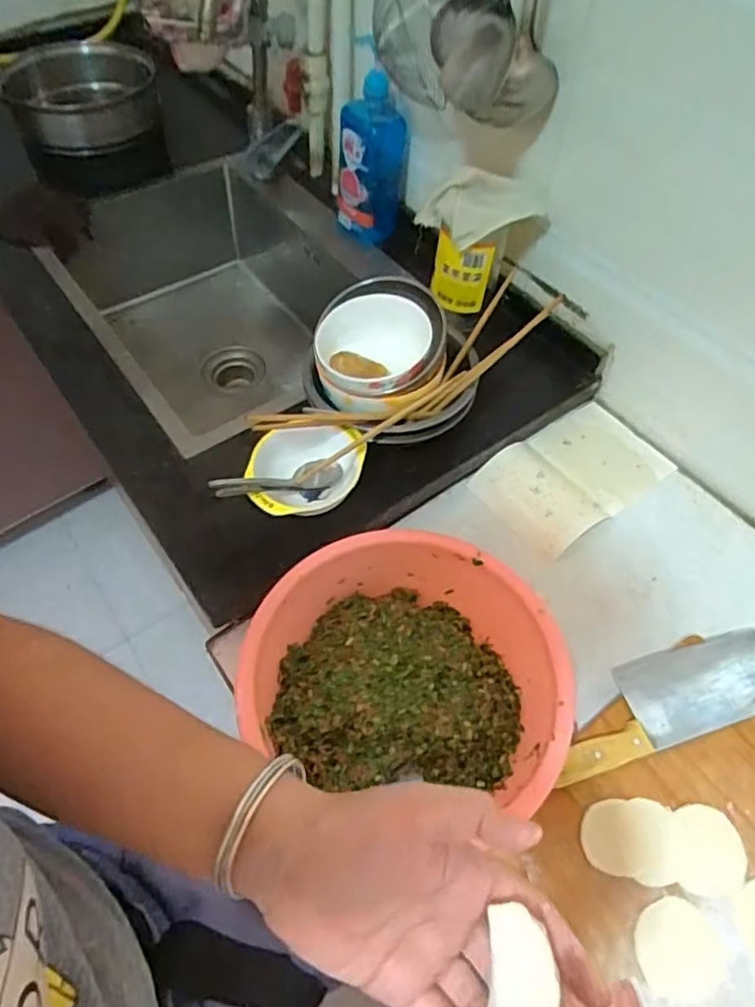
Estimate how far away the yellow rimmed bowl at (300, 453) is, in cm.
69.0
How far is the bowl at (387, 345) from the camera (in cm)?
72.4
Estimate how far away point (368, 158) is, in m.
0.90
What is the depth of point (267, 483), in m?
0.66
